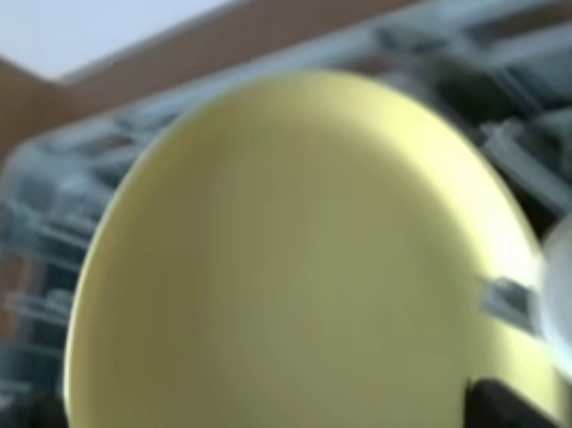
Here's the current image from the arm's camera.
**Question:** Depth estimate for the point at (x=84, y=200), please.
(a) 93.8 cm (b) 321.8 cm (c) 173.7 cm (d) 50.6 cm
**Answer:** d

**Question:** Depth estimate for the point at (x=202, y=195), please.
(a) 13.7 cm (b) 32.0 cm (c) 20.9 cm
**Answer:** c

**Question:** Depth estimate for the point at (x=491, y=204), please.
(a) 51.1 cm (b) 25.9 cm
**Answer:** b

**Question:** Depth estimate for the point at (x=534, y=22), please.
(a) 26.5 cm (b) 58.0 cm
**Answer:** a

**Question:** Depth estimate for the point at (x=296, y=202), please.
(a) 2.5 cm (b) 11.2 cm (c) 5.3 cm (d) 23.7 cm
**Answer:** d

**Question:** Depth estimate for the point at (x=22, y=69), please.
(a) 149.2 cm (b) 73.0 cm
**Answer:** b

